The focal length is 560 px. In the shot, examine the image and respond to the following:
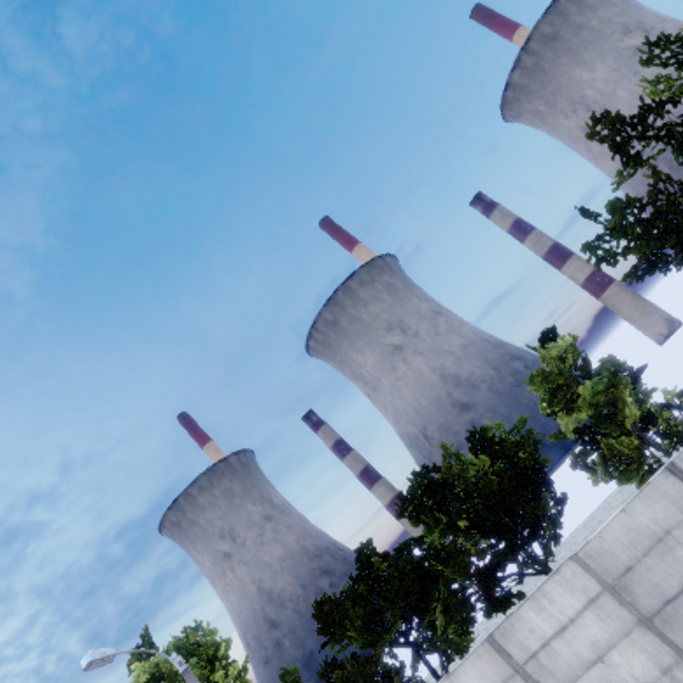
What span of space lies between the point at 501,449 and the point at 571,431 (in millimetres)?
2417

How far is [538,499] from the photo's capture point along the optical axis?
1889cm

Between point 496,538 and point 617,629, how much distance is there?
4.97 m

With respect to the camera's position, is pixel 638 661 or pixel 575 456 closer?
pixel 638 661

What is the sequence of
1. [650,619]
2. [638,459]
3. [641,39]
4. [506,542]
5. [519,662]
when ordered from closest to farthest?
[650,619] → [519,662] → [638,459] → [506,542] → [641,39]

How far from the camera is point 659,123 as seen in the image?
80399 mm

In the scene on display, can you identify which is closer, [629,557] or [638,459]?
[629,557]

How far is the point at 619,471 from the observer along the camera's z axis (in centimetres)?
1610

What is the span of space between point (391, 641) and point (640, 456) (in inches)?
376

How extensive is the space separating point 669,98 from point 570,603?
1415cm

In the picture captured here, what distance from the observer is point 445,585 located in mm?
17198

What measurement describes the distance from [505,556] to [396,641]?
4.45m

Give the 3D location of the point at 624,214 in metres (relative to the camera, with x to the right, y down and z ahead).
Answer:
(8.04, -3.60, 16.43)

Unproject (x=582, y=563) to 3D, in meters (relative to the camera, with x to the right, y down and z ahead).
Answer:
(5.41, 5.02, 12.88)

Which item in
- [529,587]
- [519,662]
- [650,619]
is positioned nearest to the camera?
[650,619]

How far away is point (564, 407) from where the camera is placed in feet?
57.1

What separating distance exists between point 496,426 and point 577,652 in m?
7.83

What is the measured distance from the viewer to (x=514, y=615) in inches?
528

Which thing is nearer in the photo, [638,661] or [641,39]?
[638,661]

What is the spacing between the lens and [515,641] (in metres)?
13.4

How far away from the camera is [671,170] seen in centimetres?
8062

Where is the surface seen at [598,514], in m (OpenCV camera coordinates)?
(15.48, 10.52, 34.66)

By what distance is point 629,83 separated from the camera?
82.1 meters
